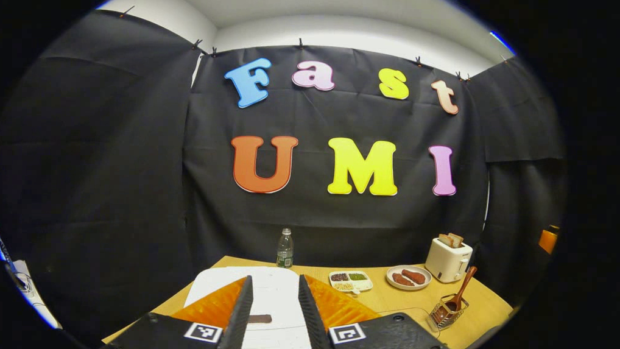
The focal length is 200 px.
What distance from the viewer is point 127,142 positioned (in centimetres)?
49.6

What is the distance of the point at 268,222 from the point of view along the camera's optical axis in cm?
80.5

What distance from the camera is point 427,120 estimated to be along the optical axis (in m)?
0.865

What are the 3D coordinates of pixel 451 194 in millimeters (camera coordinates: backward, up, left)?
(-822, -94, -757)

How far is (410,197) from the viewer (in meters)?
0.836

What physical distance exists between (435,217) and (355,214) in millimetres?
460

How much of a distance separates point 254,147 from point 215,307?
0.823 metres

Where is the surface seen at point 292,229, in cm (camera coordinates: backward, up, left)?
(-80.7, -27.2, 7.4)

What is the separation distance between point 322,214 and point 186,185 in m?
0.652

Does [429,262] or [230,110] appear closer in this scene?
[429,262]

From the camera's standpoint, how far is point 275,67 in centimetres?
88.7

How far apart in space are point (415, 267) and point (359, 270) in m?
0.239

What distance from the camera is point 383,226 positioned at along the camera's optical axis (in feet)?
2.705

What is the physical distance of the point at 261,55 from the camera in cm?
89.1

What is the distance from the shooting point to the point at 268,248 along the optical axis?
2.587 feet

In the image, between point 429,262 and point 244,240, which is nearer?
point 429,262

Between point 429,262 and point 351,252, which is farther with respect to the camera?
point 351,252
